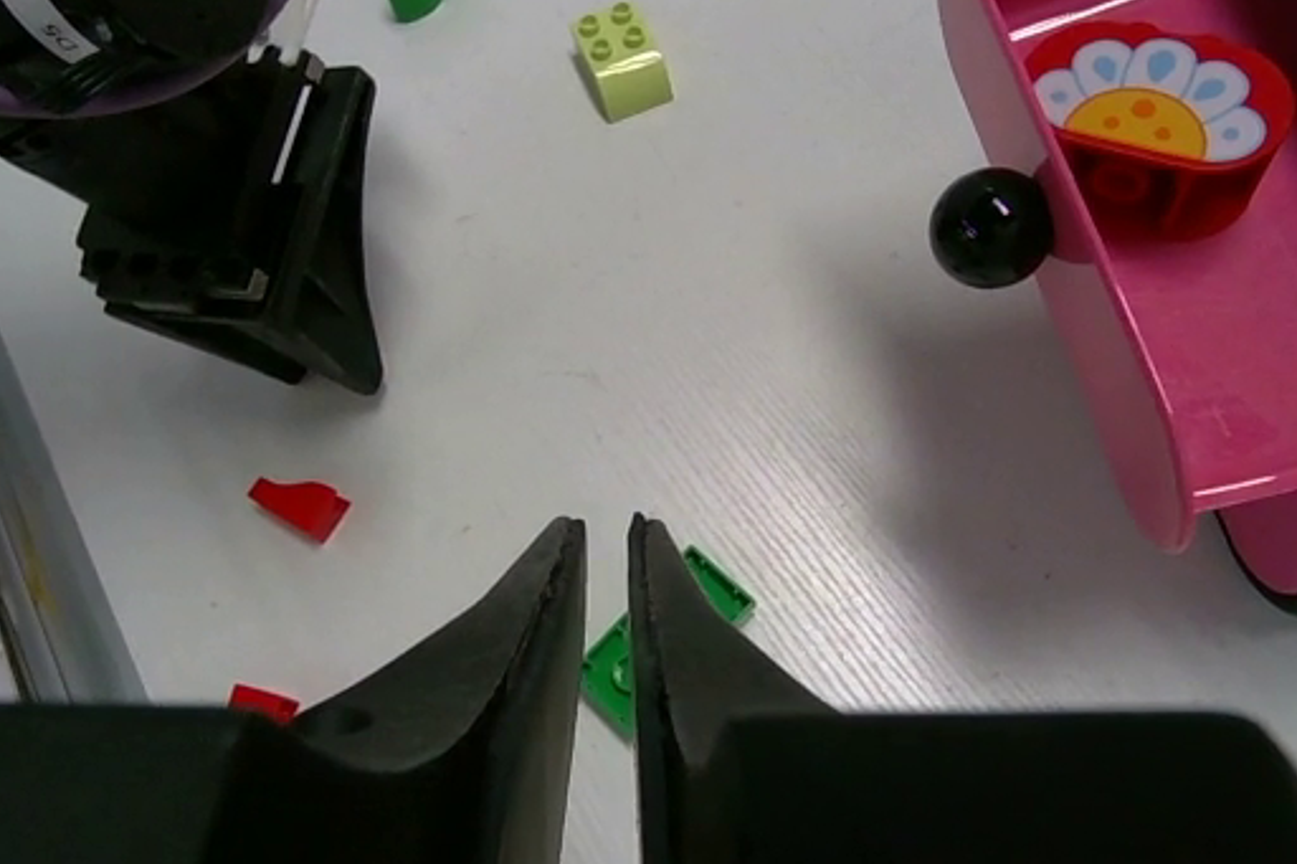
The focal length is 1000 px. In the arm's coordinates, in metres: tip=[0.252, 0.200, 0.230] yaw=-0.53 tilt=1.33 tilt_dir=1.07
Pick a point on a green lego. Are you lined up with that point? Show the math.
Green lego: pixel (616, 49)
Going straight down, the gripper lands at: (689, 749)
Gap right in the image ≈ -0.029 m
Gap up in the image ≈ 0.299 m
Image right, in the arm's axes = (cos(yaw), sin(yaw)) = (cos(-0.53), sin(-0.53)) = (0.863, -0.506)
Image up, in the arm's axes = (-sin(yaw), cos(yaw)) = (0.506, 0.863)
Move = gap right × image right + gap up × image up = -0.029 × (0.863, -0.506) + 0.299 × (0.506, 0.863) = (0.126, 0.273) m
Goal = tip + move = (0.252, 0.200) + (0.126, 0.273) = (0.378, 0.473) m
Length of the move = √(0.126² + 0.273²) = 0.301 m
Lined up (within 0.02 m)? 0.301 ≥ 0.02, so no
